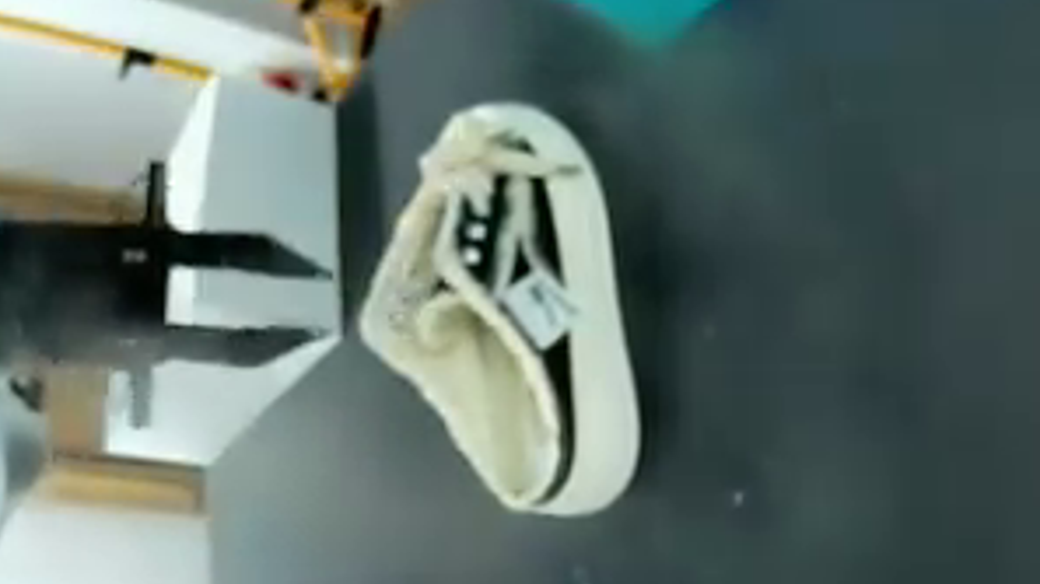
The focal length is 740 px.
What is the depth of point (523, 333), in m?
0.350
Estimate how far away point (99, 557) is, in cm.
155.8
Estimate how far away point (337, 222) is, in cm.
70.8
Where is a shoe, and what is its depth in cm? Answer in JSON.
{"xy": [495, 316], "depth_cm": 34.4}
